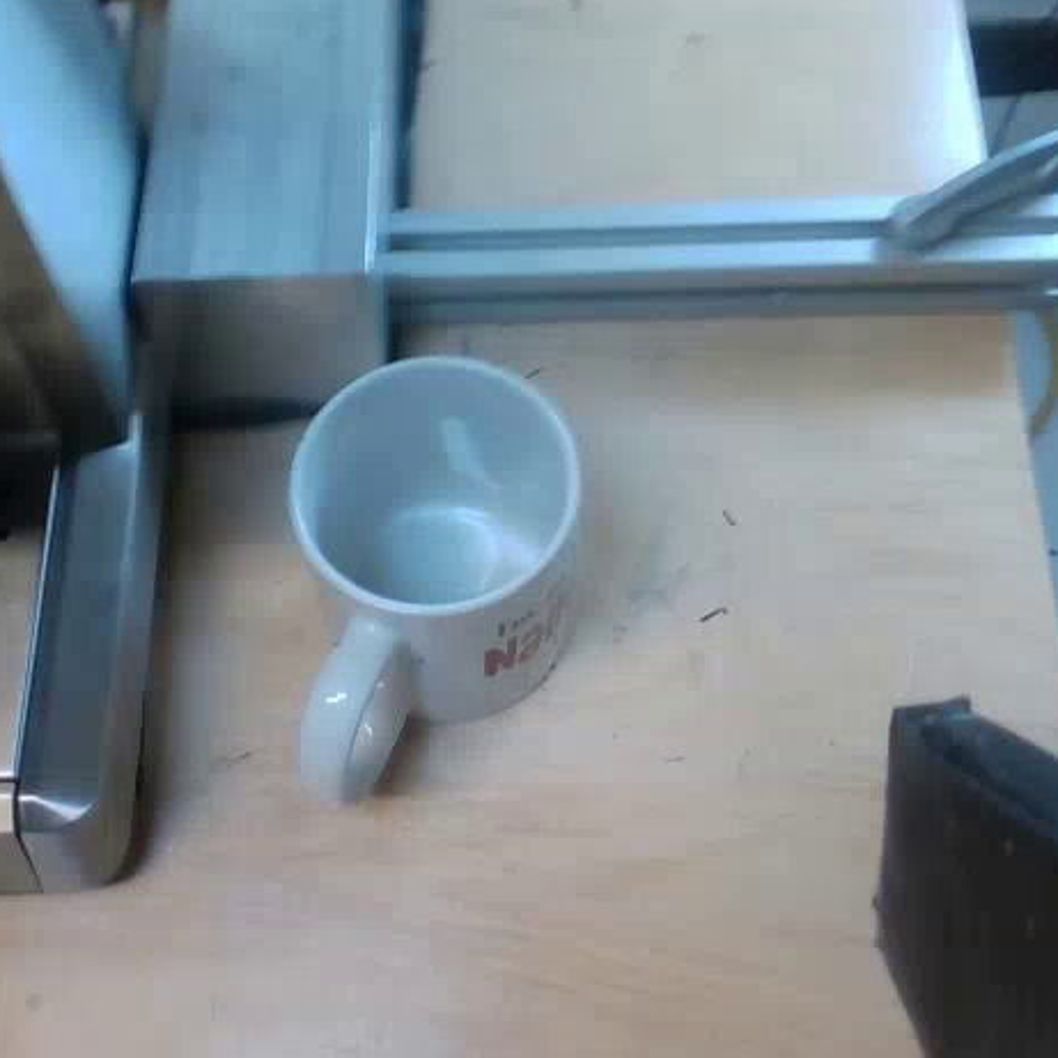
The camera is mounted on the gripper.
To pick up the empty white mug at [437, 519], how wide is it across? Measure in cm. I'd put it at 7 cm.
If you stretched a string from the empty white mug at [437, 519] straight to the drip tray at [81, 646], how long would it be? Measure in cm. Just about 12 cm.
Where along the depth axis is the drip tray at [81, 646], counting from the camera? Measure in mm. 420 mm or so.
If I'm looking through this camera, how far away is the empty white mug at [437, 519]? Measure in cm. Estimated at 46 cm.
